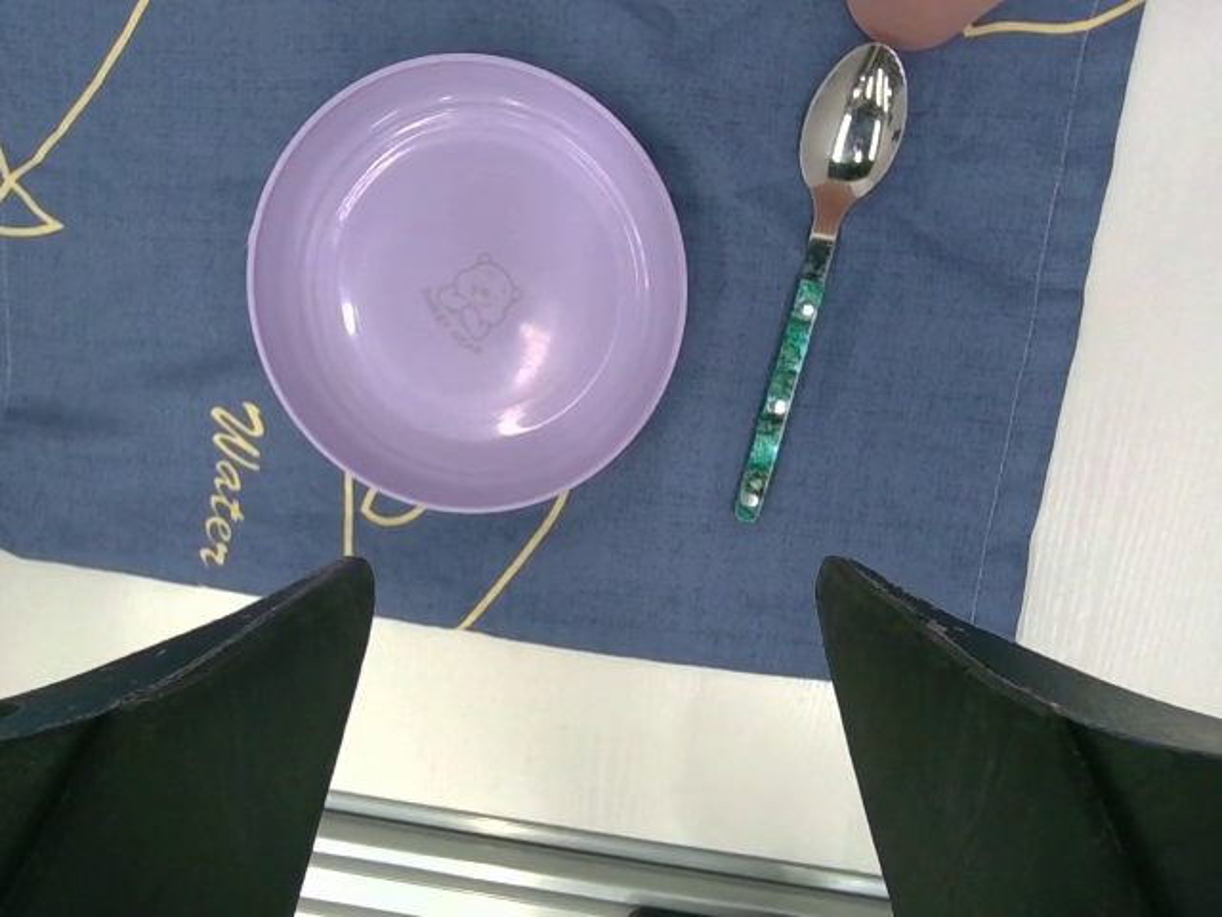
Of the lilac plate and the spoon, the more distant from the viewpoint is the lilac plate.
The true width of the lilac plate is 200 millimeters.
The pink cup at column 884, row 27 lies at a distance from the lilac plate at column 468, row 276 of about 210 millimeters.
The pink cup appears at a camera distance of 312 millimeters.
